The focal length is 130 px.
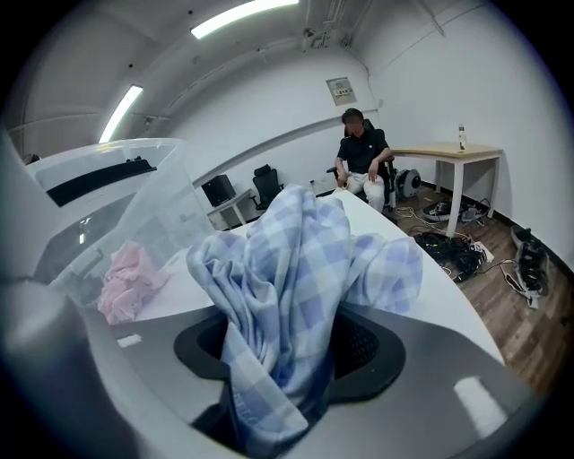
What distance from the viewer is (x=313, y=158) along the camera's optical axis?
8.002 ft

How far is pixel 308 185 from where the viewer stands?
2727mm

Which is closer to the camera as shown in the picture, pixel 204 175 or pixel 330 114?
pixel 330 114

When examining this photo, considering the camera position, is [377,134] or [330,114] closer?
[377,134]

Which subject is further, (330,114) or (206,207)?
(206,207)

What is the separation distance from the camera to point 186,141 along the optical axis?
2.171 m

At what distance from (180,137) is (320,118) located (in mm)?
2884

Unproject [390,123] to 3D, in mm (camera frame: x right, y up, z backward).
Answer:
(1884, 1978, -1691)

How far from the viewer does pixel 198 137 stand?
2160 millimetres

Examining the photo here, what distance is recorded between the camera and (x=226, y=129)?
83.58 inches

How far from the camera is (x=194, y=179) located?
262.2 centimetres

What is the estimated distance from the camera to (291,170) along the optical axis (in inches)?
102.07

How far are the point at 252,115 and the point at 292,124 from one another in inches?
30.27

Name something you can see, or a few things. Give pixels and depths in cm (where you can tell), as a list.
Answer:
- blue cloth (288, 268)
- pink garment (125, 278)
- person (364, 161): 111.6 cm

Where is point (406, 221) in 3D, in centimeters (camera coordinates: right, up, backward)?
(132.5, 11.6, -120.6)

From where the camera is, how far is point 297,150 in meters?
2.381

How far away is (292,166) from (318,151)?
58.4 cm

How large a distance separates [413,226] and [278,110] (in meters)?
2.715
